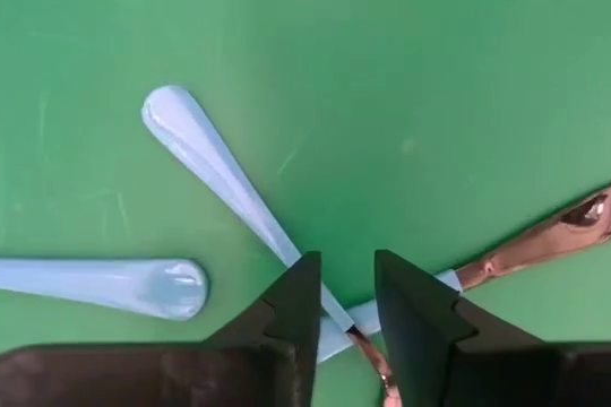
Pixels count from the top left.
Please say distance from gripper finger tip until the blue-handled spoon @ x=221, y=167. (Unit: cm) Digits only.
6.2
How far does the hand need to go straight ahead to be even with the blue-handled knife @ x=579, y=217 (cm)? Digits only.
3.9
Is the gripper currently to the right of the blue-handled knife @ x=579, y=217, so that it must move left? Answer yes or no.
no
